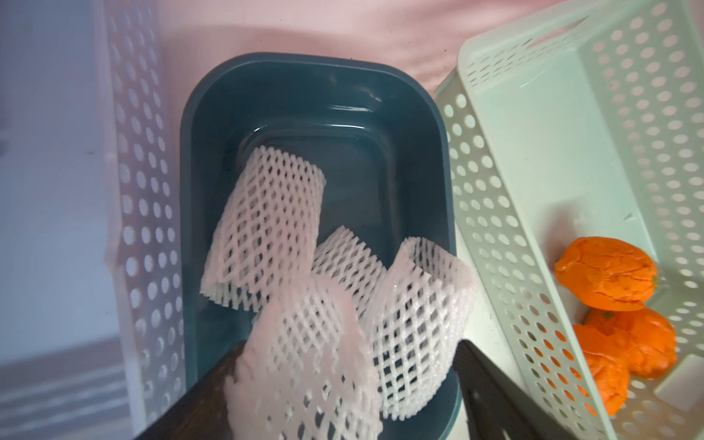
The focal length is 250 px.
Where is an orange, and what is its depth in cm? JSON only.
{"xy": [607, 272], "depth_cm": 21.8}
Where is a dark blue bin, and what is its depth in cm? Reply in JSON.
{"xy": [350, 115], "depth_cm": 20.5}
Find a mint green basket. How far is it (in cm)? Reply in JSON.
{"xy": [568, 99], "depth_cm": 28.3}
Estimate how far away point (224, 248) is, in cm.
13.4
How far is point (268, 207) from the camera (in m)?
0.151
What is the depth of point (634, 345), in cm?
22.6
